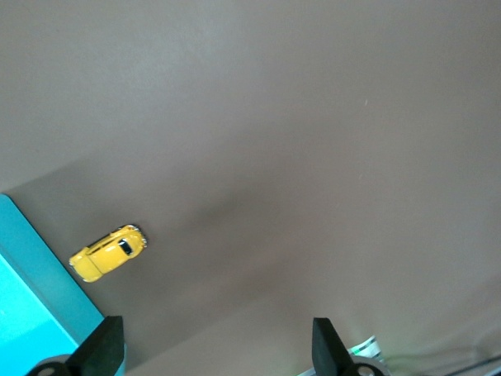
Prompt: Give me the range from the camera to the car at (109, 253).
(a) 124.3 inches (b) 17.5 inches (c) 64.7 inches (d) 33.6 inches
Response: (b)

Prompt: The car at (109, 253), left or right of the fingertips, and how much?
(a) left: 6.8 inches (b) right: 6.8 inches
Response: (a)

